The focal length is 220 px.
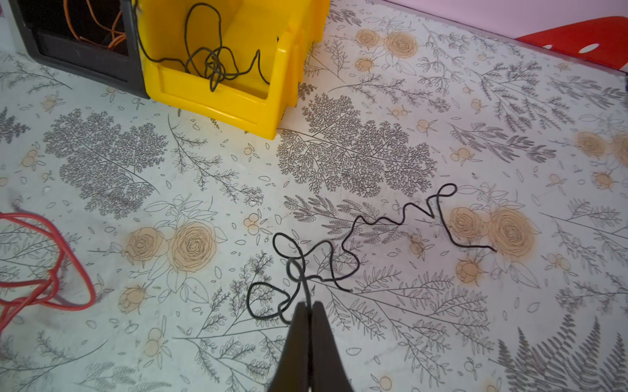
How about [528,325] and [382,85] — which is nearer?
[528,325]

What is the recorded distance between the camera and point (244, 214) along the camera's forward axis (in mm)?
196

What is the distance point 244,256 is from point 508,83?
0.33 metres

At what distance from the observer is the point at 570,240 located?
198 mm

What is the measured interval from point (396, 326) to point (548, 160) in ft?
0.73

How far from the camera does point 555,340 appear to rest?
17.3 centimetres

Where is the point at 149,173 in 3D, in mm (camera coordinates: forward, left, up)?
(205, 150, 15)

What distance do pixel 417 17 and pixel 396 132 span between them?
167mm

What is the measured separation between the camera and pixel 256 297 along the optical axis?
176 millimetres

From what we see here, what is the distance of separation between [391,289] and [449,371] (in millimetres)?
65

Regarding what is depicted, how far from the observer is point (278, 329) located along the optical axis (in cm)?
17.0

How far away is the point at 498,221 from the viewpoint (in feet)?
0.66

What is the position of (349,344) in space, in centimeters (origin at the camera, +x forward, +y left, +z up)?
(16.8, -3.0, -11.0)

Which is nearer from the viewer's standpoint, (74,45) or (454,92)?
(74,45)

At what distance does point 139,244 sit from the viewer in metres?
0.19

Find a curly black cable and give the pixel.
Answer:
[376, 221]

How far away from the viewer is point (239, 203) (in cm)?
19.9

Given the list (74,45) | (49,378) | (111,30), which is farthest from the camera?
(111,30)
